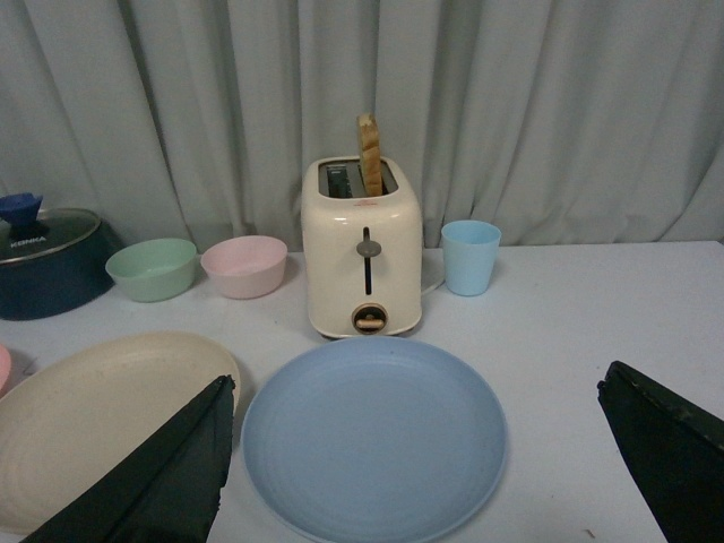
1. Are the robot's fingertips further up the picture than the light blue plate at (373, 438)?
Yes.
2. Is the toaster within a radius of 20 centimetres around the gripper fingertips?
no
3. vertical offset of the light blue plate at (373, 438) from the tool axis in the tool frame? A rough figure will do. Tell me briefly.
Move the gripper 26 centimetres down.
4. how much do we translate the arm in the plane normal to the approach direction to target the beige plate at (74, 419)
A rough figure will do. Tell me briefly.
I'd say 28 centimetres to the left and 26 centimetres down.
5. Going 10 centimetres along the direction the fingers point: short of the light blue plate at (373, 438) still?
yes
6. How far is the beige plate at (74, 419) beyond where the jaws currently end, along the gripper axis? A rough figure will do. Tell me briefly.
22 centimetres or so.
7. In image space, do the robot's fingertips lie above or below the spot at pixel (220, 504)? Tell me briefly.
In the photo, the robot's fingertips are above the spot at pixel (220, 504).
